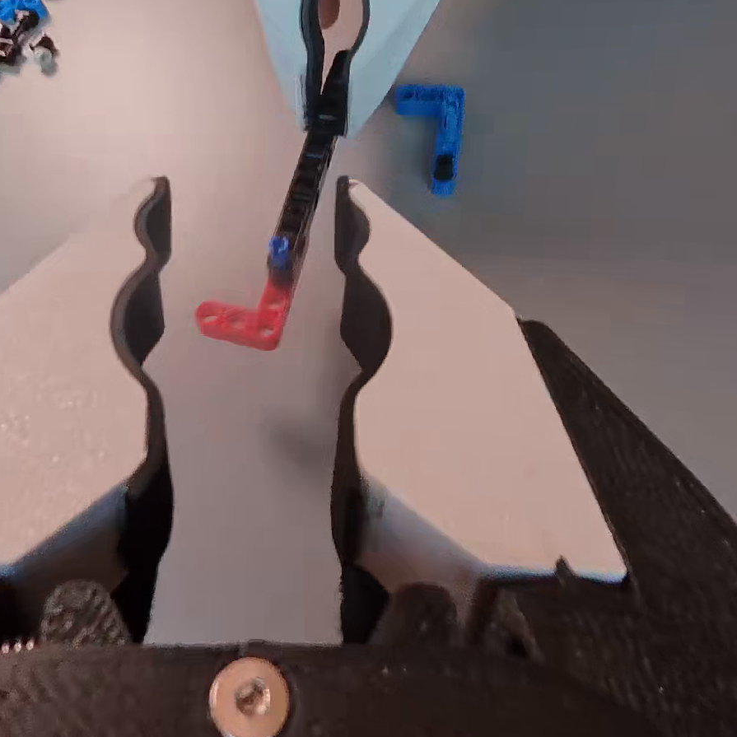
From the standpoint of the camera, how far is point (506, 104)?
22.5cm

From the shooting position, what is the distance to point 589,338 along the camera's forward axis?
0.661 ft

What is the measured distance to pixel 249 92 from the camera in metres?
0.232

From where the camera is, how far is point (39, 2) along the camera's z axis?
0.244 metres

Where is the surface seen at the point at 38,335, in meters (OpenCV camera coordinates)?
(-0.045, -0.005, 0.084)

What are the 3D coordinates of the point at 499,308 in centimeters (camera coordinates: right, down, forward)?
(1.8, -1.1, 10.1)

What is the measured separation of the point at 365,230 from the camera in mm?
116

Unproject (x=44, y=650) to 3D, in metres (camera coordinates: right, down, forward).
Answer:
(-0.027, 0.022, 0.055)

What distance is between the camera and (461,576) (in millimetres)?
71

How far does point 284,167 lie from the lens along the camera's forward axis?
0.729 feet

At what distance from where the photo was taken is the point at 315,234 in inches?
8.45

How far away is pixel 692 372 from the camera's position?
0.197 m
